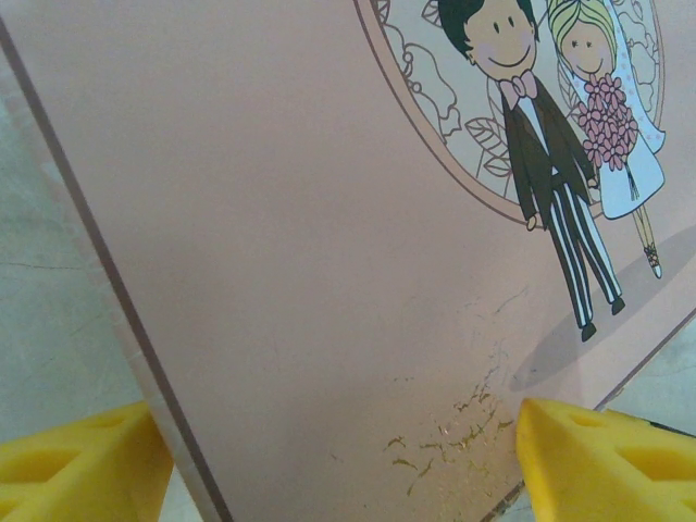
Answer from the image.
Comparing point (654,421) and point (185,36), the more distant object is point (654,421).
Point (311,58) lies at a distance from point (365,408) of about 7 cm.
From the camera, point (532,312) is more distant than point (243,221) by 3 cm.
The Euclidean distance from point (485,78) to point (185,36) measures 7 cm.
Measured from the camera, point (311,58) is 8 cm away.
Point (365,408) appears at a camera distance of 8 cm.
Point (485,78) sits 10 cm from the camera.
